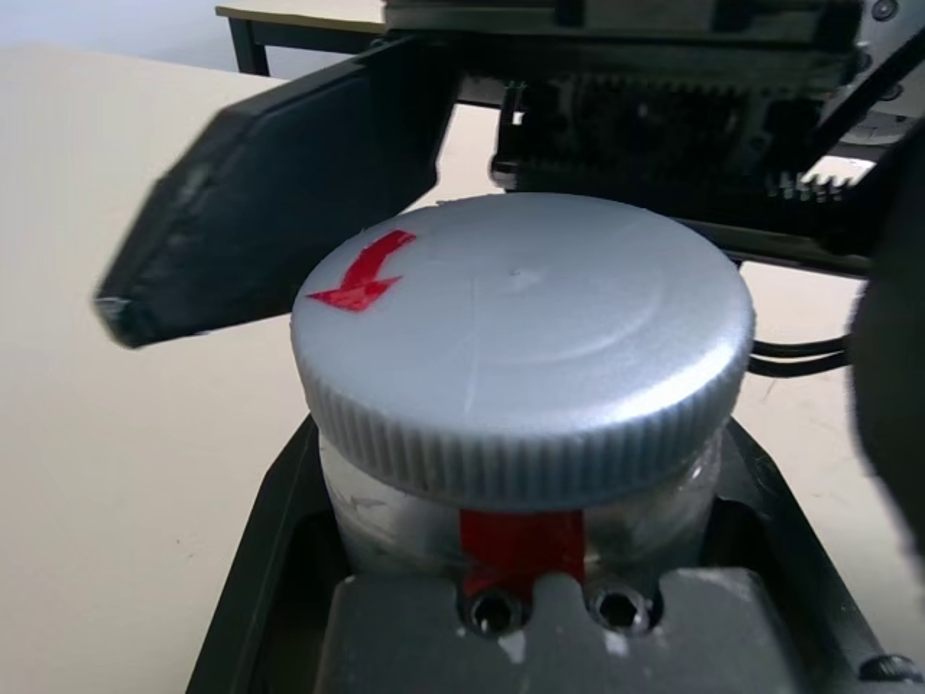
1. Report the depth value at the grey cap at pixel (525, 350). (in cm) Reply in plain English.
The estimated depth of the grey cap at pixel (525, 350) from the camera is 6.4 centimetres.
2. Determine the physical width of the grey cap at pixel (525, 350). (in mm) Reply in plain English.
The width across the grey cap at pixel (525, 350) works out to 53 millimetres.
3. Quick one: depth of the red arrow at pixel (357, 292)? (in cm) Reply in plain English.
The distance from the camera to the red arrow at pixel (357, 292) is 7.5 centimetres.
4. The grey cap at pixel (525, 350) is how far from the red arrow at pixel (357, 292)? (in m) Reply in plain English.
The straight-line distance between the red arrow at pixel (357, 292) and the grey cap at pixel (525, 350) is 0.025 metres.
